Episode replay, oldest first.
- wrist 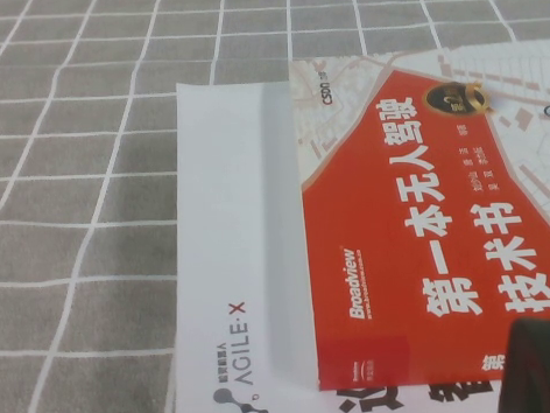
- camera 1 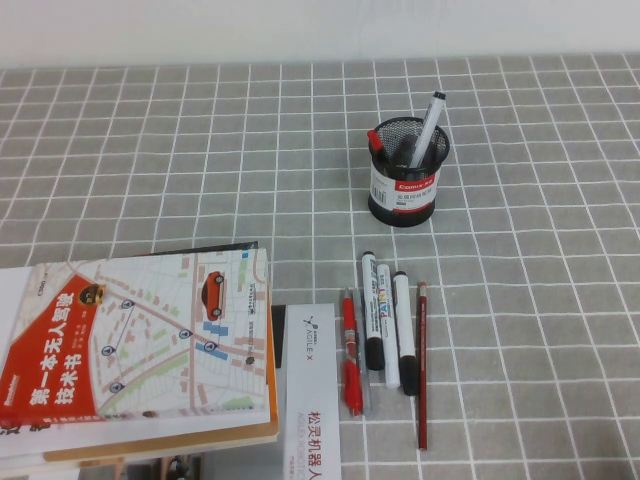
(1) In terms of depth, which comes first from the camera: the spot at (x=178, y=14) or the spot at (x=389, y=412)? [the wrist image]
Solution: spot at (x=389, y=412)
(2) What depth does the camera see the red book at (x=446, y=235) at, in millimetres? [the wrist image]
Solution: 256
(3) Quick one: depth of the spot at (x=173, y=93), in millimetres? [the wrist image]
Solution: 419
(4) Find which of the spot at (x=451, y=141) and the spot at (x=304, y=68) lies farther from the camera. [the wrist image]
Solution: spot at (x=304, y=68)
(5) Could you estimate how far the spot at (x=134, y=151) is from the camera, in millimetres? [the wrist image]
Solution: 380
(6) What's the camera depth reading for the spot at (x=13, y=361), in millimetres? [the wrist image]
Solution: 282
